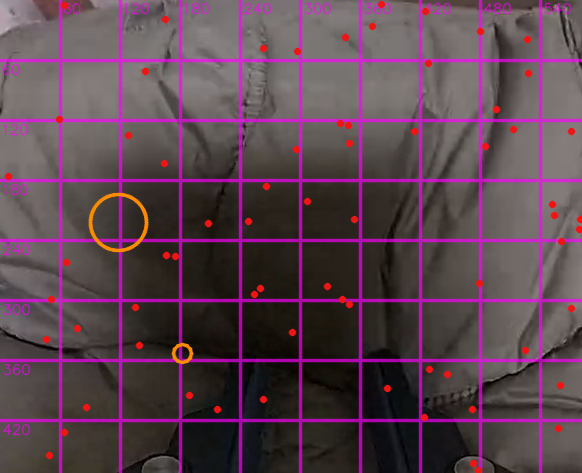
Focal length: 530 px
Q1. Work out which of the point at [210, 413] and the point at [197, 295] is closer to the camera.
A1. the point at [210, 413]

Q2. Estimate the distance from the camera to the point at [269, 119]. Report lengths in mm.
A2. 114 mm

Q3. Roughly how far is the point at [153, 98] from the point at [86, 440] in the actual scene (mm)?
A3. 82 mm

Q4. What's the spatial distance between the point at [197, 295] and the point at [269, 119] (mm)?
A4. 44 mm

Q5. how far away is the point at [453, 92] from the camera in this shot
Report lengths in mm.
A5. 116 mm

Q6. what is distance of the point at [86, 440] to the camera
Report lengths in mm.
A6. 113 mm

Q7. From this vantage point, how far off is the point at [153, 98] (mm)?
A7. 116 mm

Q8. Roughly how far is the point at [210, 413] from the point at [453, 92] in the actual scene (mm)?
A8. 88 mm

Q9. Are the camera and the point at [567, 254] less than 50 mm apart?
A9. nope

